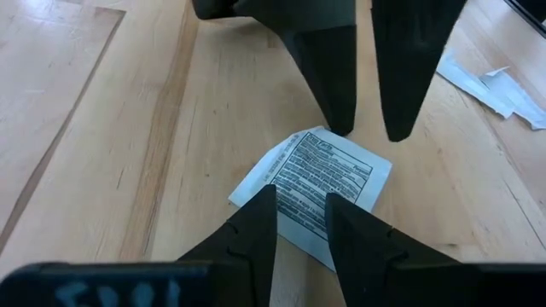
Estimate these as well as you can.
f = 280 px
From the look of it, the surface at (29,65) is 129 millimeters from the camera.
Between the surface at (266,251) and the small white printed packet seen at (317,178), the distance is 42 millimeters.
From where the picture was taken, the small white printed packet seen at (317,178) is about 118 millimeters away.
Comparing the surface at (266,251) with the surface at (94,54), the object at greater depth is the surface at (94,54).
The surface at (282,46) has a depth from the camera of 175 millimeters.
The direct distance between the surface at (268,188) and the surface at (29,65) works out to 128 millimeters.
